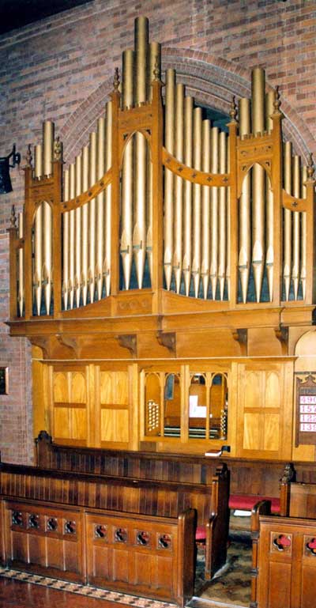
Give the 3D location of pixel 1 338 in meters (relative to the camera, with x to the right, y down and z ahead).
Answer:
(-2.43, 0.54, 8.98)

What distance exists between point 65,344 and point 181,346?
154 cm

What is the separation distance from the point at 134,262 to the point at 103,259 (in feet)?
1.50

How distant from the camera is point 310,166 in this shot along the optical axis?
635 cm

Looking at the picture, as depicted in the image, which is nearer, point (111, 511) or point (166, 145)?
point (111, 511)

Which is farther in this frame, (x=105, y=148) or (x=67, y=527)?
(x=105, y=148)

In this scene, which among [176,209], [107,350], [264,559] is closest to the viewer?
[264,559]

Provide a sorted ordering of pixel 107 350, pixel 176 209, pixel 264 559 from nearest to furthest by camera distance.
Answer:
1. pixel 264 559
2. pixel 176 209
3. pixel 107 350

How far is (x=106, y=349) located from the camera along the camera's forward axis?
301 inches

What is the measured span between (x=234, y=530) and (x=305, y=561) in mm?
2500

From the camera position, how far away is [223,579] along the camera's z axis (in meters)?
5.59

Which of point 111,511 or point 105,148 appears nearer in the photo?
point 111,511

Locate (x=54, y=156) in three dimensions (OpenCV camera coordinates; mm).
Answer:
(-1336, -1914, 7465)

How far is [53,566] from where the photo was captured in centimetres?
555

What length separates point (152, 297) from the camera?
20.6ft

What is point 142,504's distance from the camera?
5844 millimetres

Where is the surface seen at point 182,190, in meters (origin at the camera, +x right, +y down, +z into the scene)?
(0.28, -1.26, 6.43)

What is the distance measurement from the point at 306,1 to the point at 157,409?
5288mm

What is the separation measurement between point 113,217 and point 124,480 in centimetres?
292

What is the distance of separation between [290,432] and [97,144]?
4.18 meters

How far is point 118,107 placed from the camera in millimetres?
6766

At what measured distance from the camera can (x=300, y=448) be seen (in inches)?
263

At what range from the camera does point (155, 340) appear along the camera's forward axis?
7.11m
